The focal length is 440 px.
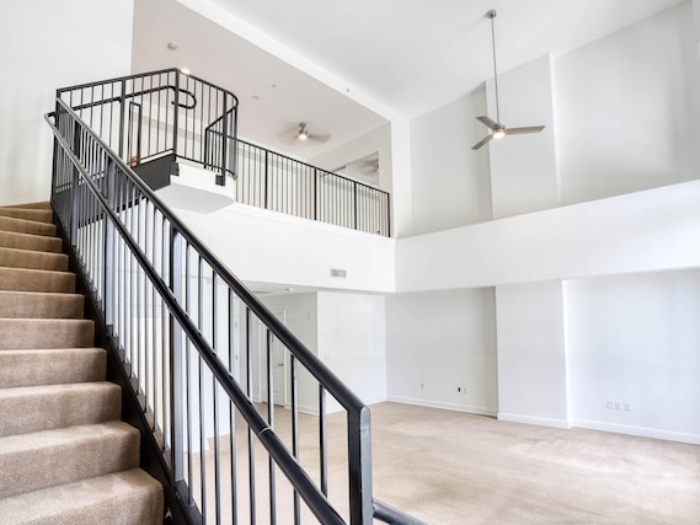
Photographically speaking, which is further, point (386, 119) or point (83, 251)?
point (386, 119)

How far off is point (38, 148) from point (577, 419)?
882 cm

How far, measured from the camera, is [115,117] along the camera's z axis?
600 centimetres

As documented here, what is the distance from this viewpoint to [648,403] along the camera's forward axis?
6.71 meters

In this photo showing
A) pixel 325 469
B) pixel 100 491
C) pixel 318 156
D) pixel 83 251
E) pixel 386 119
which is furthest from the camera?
pixel 318 156

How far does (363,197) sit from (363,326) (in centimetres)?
317

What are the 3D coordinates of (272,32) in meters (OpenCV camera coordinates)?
(-1.30, -3.86, 7.33)

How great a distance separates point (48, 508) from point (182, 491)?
48 centimetres

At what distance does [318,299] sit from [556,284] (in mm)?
4495

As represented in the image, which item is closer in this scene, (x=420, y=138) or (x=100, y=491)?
(x=100, y=491)

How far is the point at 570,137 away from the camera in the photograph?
779 cm

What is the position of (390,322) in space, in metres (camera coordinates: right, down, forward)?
(0.95, 1.42, 10.37)

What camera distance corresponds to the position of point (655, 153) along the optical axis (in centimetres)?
688

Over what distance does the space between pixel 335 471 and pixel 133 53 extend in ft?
23.8

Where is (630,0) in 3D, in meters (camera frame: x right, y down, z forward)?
(4.23, -3.96, 6.73)

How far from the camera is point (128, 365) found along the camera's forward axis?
2370 mm

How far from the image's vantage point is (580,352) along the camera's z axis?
7397 mm

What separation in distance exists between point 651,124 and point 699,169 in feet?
3.28

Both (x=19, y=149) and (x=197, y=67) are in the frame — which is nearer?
(x=19, y=149)

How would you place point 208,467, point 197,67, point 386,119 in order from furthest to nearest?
point 386,119 → point 197,67 → point 208,467

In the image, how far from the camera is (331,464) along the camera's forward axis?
17.9 feet

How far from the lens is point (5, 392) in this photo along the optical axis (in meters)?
2.03

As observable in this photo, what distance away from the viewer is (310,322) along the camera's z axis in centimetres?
926
